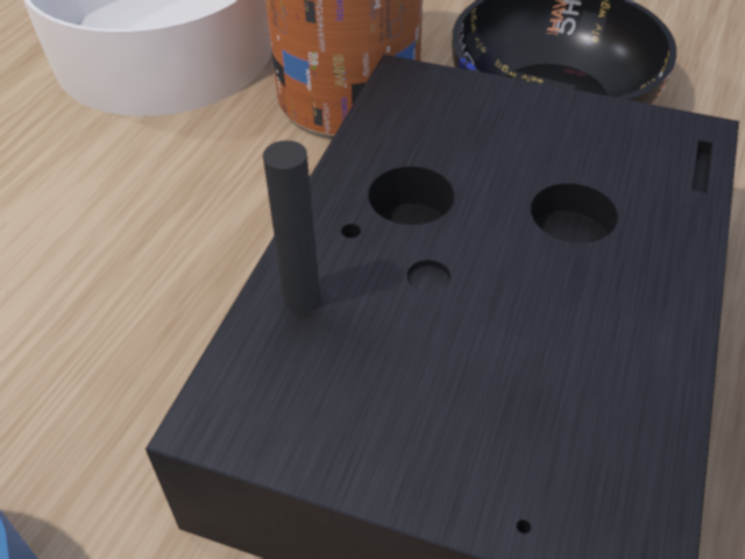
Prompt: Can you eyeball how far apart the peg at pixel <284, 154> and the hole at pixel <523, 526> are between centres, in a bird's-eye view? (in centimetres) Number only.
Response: 10.3

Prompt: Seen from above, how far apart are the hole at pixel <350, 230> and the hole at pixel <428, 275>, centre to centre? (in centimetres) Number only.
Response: 3.4

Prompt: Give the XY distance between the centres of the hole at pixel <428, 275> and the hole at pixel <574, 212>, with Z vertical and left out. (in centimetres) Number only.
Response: 6.2

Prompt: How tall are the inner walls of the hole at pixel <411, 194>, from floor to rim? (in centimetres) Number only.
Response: 1.9

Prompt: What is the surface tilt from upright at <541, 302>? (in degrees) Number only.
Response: 90

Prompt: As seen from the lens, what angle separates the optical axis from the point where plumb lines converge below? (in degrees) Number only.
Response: 42

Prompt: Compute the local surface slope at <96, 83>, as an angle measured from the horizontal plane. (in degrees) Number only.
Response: 86

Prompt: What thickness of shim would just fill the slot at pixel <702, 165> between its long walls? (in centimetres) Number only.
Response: 0.5

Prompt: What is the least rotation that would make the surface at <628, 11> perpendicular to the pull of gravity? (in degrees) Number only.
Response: 86

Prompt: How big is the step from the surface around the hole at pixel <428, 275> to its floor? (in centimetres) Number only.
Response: 0.3

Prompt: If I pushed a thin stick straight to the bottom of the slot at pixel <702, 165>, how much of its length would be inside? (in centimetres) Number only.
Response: 0.5

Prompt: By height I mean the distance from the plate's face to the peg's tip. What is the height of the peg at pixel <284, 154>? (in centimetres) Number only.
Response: 6.1

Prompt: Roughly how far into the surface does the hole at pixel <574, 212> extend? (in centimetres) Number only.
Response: 1.4

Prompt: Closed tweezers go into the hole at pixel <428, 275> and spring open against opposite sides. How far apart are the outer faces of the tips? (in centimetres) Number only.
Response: 1.5

